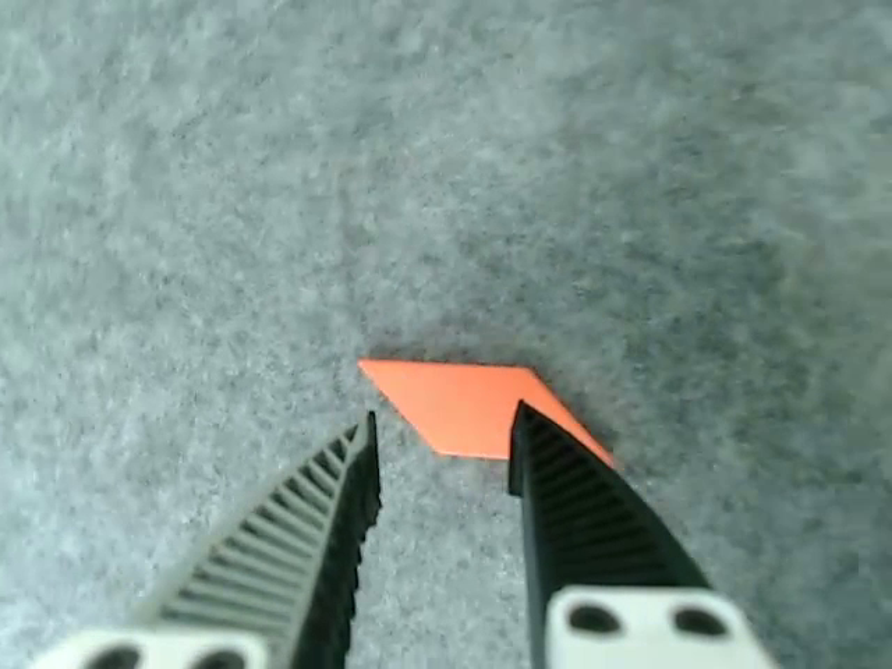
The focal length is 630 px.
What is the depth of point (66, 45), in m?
0.197
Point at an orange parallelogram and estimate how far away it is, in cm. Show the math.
Location: (460, 407)
Edges: (482, 458), (487, 365)
Size in the image = √((487 - 482)² + (458 - 365)²) = 93 px
True size ≈ 2.6 cm
Depth = focal length · true size / size in the image = 630 · 2.6 / 93 = 17.6 cm
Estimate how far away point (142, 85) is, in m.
0.194
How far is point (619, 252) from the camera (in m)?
0.176
